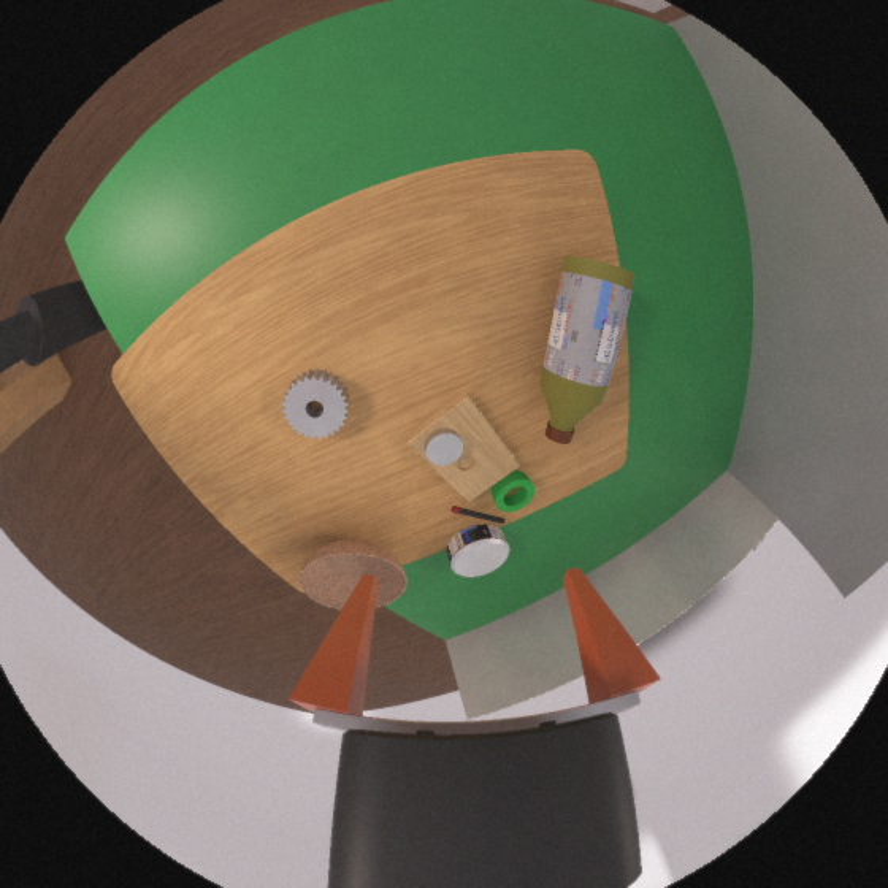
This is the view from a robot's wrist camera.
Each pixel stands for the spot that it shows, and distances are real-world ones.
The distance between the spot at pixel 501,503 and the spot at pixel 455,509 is 5.7 centimeters.
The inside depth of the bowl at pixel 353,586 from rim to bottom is 4.3 centimeters.
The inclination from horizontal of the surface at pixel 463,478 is 1 deg.
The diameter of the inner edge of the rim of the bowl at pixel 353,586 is 13.4 centimeters.
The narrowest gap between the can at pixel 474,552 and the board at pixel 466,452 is 5.5 centimeters.
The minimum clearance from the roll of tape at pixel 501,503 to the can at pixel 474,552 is 3.7 centimeters.
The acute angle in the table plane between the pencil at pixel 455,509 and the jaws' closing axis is 30 deg.
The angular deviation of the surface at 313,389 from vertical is 89 deg.
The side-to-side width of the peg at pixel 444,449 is 3.7 centimeters.
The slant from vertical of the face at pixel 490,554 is 90 deg.
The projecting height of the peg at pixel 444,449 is 1.0 centimeters.
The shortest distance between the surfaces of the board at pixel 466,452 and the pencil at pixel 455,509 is 1.7 centimeters.
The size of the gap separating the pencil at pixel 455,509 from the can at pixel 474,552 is 0.7 centimeters.
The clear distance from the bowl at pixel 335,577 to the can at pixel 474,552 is 6.4 centimeters.
